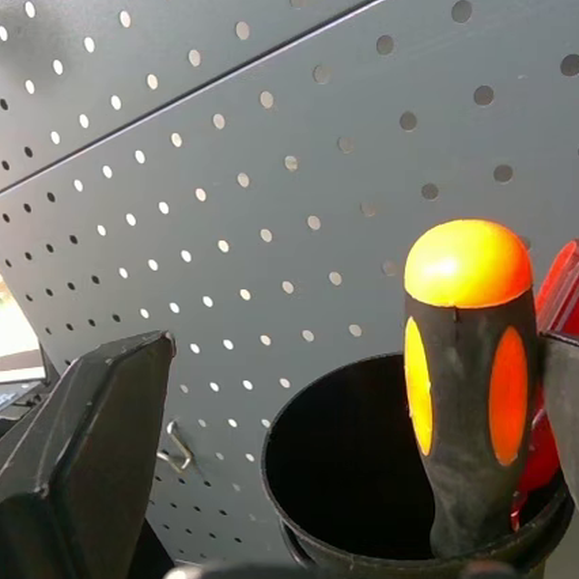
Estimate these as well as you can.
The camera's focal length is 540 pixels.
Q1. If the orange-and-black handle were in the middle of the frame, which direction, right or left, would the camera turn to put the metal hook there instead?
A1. Left

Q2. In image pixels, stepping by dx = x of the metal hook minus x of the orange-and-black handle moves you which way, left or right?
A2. Left

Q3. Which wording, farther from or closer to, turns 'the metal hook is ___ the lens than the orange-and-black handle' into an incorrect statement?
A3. Closer to

